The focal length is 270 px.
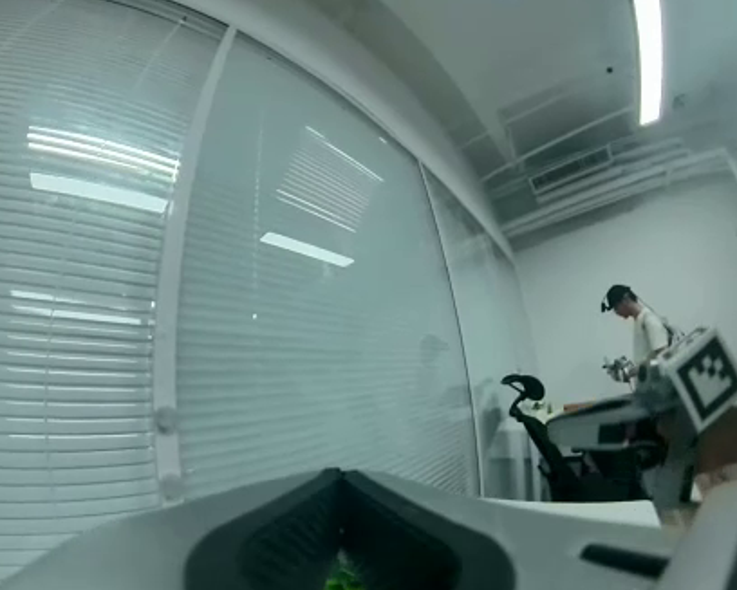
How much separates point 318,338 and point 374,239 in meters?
0.43

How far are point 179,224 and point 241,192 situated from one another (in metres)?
0.18

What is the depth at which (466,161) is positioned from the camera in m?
2.63

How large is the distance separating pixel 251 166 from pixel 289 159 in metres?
0.14

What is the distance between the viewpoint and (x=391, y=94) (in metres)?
1.53

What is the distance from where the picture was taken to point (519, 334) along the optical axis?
2.19m

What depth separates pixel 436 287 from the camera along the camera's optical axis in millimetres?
1119

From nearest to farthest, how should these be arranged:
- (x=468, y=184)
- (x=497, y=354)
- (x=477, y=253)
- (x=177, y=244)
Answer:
(x=177, y=244) → (x=497, y=354) → (x=477, y=253) → (x=468, y=184)

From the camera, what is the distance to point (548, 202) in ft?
8.66

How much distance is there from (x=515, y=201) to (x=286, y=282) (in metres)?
3.20

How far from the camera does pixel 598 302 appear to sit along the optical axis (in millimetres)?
2516

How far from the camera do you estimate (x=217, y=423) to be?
36.5cm

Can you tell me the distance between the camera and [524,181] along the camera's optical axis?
2.78 m

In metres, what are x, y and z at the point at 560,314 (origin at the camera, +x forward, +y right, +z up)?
(2.706, 2.126, -0.164)

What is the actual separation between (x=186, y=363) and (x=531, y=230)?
3.48 meters

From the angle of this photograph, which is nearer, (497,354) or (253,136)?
(253,136)

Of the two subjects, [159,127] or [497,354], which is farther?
[497,354]

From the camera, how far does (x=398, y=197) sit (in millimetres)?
1113

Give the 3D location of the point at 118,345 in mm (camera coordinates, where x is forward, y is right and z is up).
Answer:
(290, -349, -60)

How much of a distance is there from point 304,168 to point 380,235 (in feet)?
1.05

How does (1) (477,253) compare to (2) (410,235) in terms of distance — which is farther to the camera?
(1) (477,253)

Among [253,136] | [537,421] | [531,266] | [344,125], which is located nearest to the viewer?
[253,136]

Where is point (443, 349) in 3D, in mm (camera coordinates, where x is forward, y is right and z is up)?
(1011, 288, -203)
